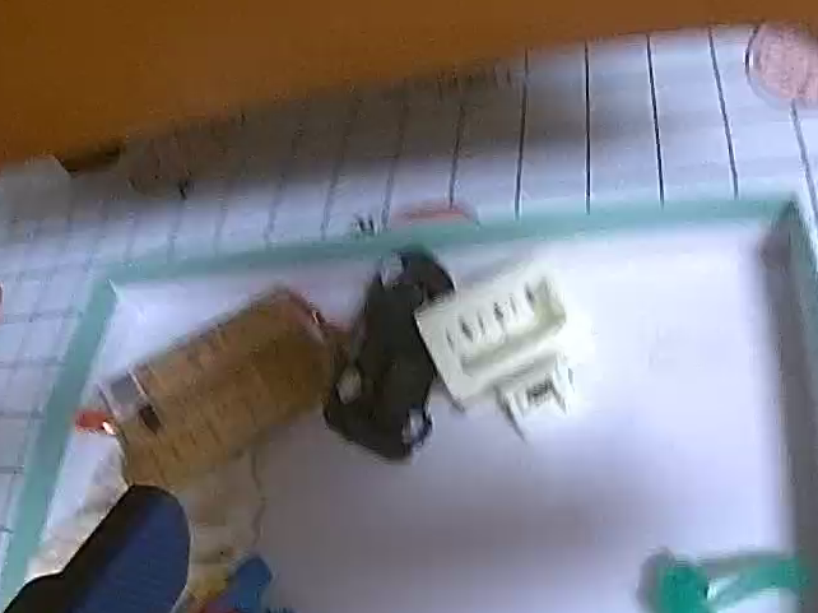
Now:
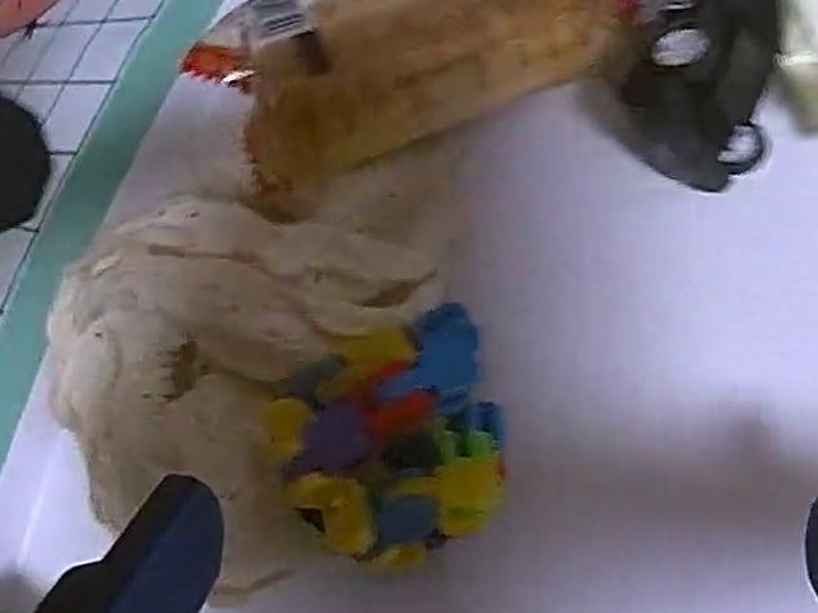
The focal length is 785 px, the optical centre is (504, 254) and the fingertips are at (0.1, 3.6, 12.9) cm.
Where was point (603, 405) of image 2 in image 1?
[351, 603]
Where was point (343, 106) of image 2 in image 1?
[171, 446]
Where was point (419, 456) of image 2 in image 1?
out of view
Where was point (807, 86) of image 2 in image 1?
[442, 383]
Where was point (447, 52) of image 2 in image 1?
[228, 400]
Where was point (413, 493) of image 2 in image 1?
out of view
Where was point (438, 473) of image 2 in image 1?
out of view
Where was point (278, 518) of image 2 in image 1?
out of view
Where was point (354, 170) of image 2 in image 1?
[185, 482]
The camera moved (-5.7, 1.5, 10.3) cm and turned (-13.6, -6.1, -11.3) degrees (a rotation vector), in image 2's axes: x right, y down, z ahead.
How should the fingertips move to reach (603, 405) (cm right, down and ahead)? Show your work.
In image 1: (351, 603)
Lens distortion: too large to triangulate
Depth ~ 14.9 cm
Right of the camera = (x - centre x) * depth / focal length = (603 - 504) * 14.9 / 785 = 1.9 cm
Down from the camera = (y - centre y) * depth / focal length = (405 - 254) * 14.9 / 785 = 2.9 cm
Offset = (right, down, depth) - fingertips = (1.9, 2.9, 14.9) - (0.1, 3.6, 12.9) = (1.8, -0.7, 2.0) cm
Between the fingers? no
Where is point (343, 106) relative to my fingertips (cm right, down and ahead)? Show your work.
In image 1: (171, 446)
Lens distortion: too large to triangulate
Depth ~ 15.6 cm
Right of the camera = (x - centre x) * depth / focal length = (343 - 504) * 15.6 / 785 = -3.2 cm
Down from the camera = (y - centre y) * depth / focal length = (106 - 254) * 15.6 / 785 = -2.9 cm
Offset = (right, down, depth) - fingertips = (-3.2, -2.9, 15.6) - (0.1, 3.6, 12.9) = (-3.3, -6.5, 2.7) cm
Between the fingers? no
